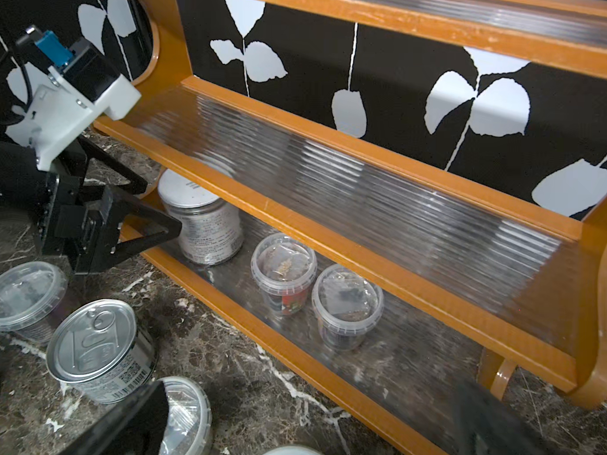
Left or right: where is the white-lid jar at (x=210, y=238) relative to the jaws?
A: left
B: right
Answer:
A
Report the distance the white-lid jar at (x=210, y=238) lies ahead of the fingertips along the gripper's heading.
A: 9.5 inches
B: 2.0 inches
C: 4.3 inches
D: 21.0 inches
Answer:
A
Is the silver tin can at (x=99, y=346) beyond where the jaws end up after a 3.1 inches advance along their pointing direction?
A: Yes
B: No
Answer:
A
L/R offset to the silver tin can at (x=99, y=346) from the tips?
A: 7.5 inches to the left
B: 7.5 inches to the right
Answer:
A
